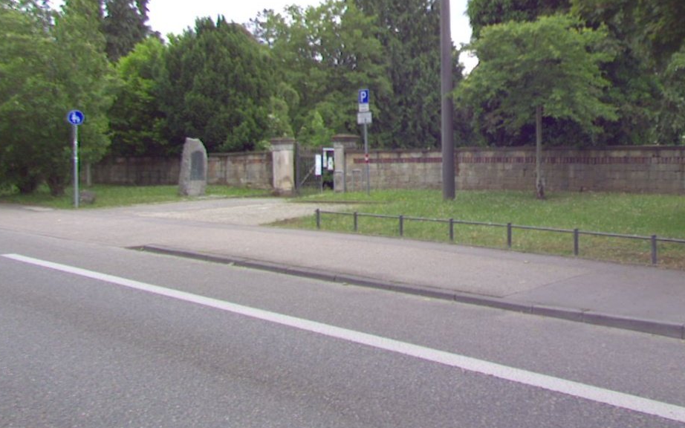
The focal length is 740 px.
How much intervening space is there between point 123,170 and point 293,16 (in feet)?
82.9

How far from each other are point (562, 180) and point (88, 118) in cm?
1537

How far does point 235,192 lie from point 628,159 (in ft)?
47.3

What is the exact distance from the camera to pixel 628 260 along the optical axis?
28.8ft

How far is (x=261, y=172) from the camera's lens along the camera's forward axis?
2934cm

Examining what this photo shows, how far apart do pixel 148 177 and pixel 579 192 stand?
22607 mm

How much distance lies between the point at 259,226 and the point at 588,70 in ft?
26.2

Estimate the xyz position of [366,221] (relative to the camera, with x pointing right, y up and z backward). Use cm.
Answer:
(50, -13, -1471)

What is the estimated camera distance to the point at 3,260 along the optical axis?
10.8 metres

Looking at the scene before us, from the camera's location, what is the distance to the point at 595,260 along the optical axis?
8912mm

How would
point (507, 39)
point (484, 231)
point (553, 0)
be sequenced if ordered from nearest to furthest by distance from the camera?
point (484, 231) → point (507, 39) → point (553, 0)

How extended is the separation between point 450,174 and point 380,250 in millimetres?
12607

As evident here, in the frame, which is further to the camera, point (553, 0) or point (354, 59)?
point (354, 59)

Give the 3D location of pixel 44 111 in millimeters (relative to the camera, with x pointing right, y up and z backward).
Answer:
(-9164, 3196, -24695)

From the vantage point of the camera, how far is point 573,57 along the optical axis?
17.4 metres

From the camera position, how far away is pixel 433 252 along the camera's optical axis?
10.2 m

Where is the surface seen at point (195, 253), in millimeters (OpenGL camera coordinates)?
(-2169, -559, -11715)

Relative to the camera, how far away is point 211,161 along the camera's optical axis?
31735 millimetres

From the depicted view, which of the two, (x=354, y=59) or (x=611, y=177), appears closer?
(x=611, y=177)

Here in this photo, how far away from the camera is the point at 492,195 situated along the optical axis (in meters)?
17.7

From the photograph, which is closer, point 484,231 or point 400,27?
point 484,231

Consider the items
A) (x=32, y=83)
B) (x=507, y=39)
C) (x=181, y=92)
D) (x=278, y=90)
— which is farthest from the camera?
(x=278, y=90)

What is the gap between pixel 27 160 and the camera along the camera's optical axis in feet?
88.1
